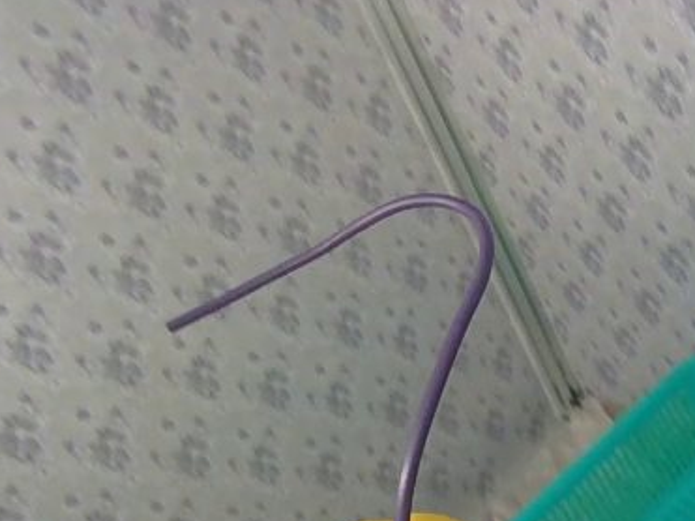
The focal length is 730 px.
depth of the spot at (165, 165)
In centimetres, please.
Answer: Approximately 76.6 cm.
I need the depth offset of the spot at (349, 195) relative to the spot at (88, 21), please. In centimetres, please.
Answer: Roughly 15.2 cm farther from the camera.
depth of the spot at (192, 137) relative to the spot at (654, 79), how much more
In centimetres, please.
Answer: By about 12.1 cm.
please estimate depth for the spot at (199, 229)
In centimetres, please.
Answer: Roughly 78.6 cm from the viewpoint.
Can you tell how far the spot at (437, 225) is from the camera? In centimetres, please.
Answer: 94.0 cm.
